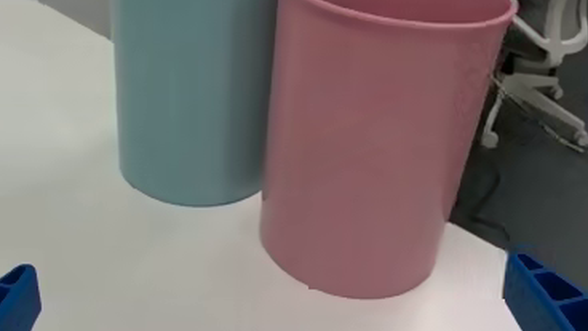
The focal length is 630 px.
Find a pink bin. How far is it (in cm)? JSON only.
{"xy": [377, 96], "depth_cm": 38.5}
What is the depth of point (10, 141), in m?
0.609
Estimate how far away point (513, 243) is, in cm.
182.1
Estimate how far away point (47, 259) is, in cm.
47.2
